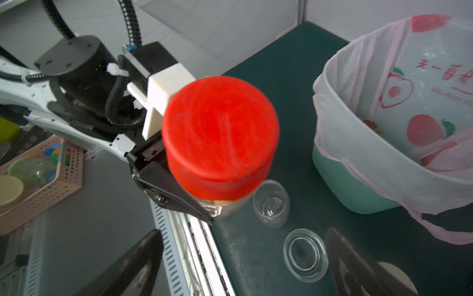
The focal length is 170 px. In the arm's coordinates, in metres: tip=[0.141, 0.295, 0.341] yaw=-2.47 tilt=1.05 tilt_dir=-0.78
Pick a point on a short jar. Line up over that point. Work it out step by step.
Short jar: pixel (305, 254)
Where the gripper would land: (273, 255)
Error right in the image ≈ 0.068 m
Error up in the image ≈ 0.001 m
Image right, in the arm's axes = (cos(yaw), sin(yaw)) = (cos(-2.47), sin(-2.47)) = (-0.783, -0.622)
Image up, in the arm's axes = (-sin(yaw), cos(yaw)) = (0.622, -0.783)
Move = error right * image right + error up * image up = 0.068 * (-0.783, -0.622) + 0.001 * (0.622, -0.783) = (-0.053, -0.043) m
New position = tip + move = (0.141, 0.295) + (-0.053, -0.043) = (0.088, 0.252) m
Distance to move = sqrt((-0.053)^2 + (-0.043)^2) = 0.068 m
Lined up already (within 0.02 m)? 0.068 >= 0.02, so no
